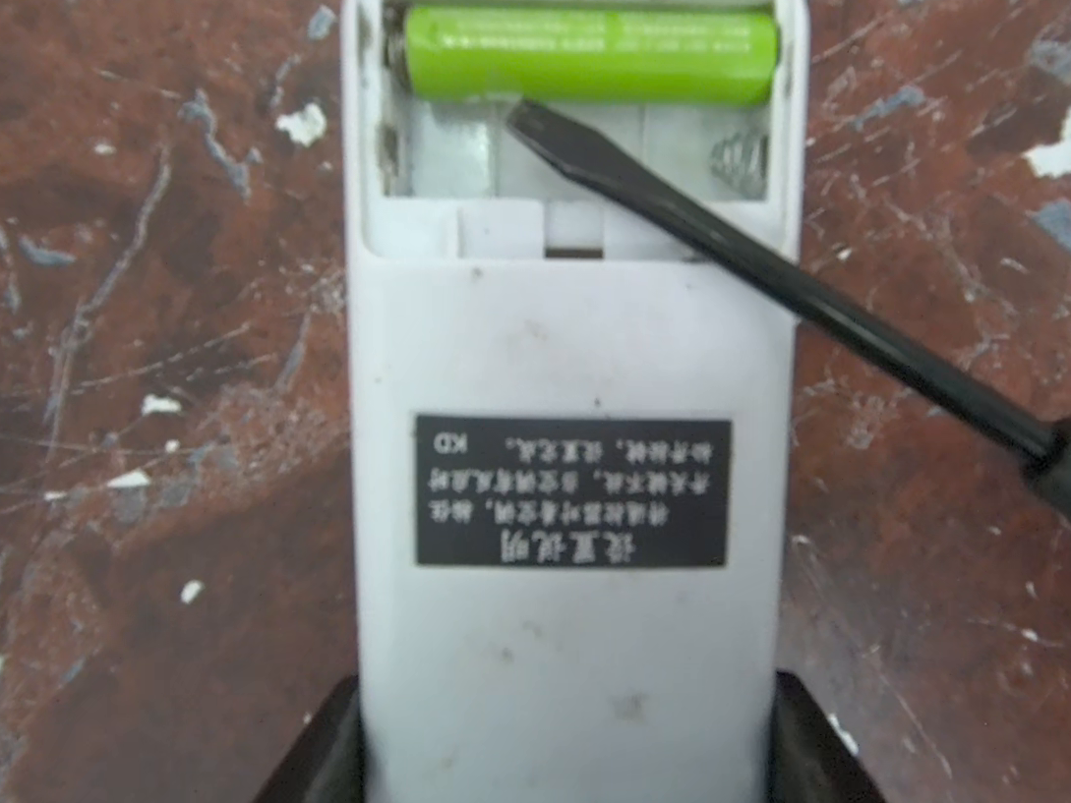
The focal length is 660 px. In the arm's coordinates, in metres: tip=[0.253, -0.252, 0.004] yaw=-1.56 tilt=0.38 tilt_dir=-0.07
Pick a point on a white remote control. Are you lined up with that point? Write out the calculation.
White remote control: at (569, 385)
Where the gripper would land: (571, 721)
Error right in the picture: about 0.000 m
Error up in the picture: about 0.047 m
Picture right, in the arm's axes = (cos(yaw), sin(yaw)) = (cos(-1.56), sin(-1.56)) = (0.011, -1.000)
Picture up, in the arm's axes = (-sin(yaw), cos(yaw)) = (1.000, 0.011)
Move = error right * picture right + error up * picture up = 0.000 * (0.011, -1.000) + 0.047 * (1.000, 0.011) = (0.047, 0.001) m
New position = tip + move = (0.253, -0.252) + (0.047, 0.001) = (0.300, -0.251) m
Distance to move = sqrt(0.047^2 + 0.001^2) = 0.047 m
Lined up (within 0.02 m)? 0.047 >= 0.02, so no
